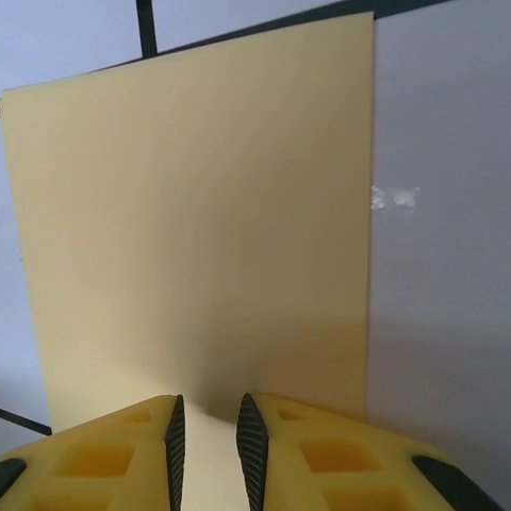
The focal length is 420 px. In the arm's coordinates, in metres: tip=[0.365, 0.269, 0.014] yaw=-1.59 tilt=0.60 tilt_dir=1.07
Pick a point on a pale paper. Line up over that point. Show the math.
Pale paper: pixel (191, 185)
Where the gripper would land: (224, 408)
Offset right in the image ≈ -0.005 m
Offset up in the image ≈ 0.050 m
Image right, in the arm's axes = (cos(yaw), sin(yaw)) = (cos(-1.59), sin(-1.59)) = (-0.019, -1.000)
Image up, in the arm's axes = (-sin(yaw), cos(yaw)) = (1.000, -0.019)
Move = offset right × image right + offset up × image up = -0.005 × (-0.019, -1.000) + 0.050 × (1.000, -0.019) = (0.050, 0.004) m
New position = tip + move = (0.365, 0.269) + (0.050, 0.004) = (0.415, 0.273) m
Length of the move = √(0.050² + 0.004²) = 0.050 m
Lined up before the move (within 0.02 m)? 0.050 ≥ 0.02, so no
